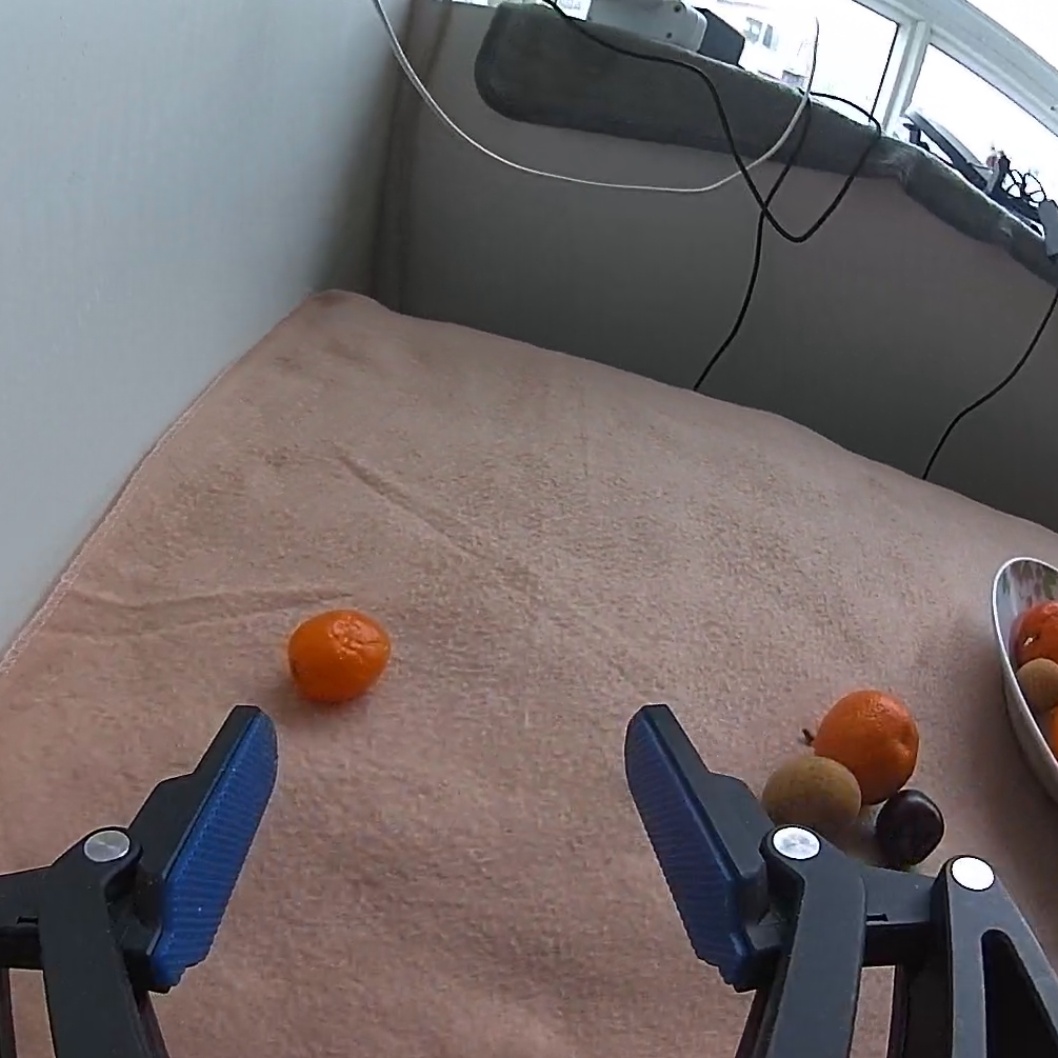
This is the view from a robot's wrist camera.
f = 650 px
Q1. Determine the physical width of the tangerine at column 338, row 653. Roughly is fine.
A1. About 3 cm.

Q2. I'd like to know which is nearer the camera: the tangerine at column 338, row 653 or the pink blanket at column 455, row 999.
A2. The pink blanket sits closer.

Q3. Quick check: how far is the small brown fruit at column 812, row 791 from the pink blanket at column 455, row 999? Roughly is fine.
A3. That's roughly 11 cm.

